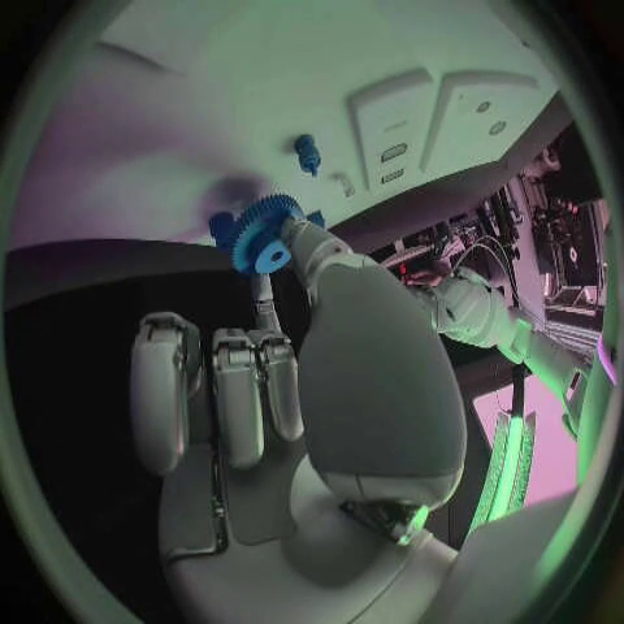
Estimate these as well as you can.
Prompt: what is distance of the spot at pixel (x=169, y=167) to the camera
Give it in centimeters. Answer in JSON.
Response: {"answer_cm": 6.8}

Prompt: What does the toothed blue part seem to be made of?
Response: It seems to be made of plastic.

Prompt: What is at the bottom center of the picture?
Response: A robot hand's palm.

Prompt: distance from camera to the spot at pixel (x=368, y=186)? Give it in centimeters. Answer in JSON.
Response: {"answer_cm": 16.3}

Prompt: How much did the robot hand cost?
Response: Can't tell from the photo.

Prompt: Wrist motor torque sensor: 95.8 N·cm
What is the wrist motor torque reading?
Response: The wrist motor torque reading is 95.8 N·cm.

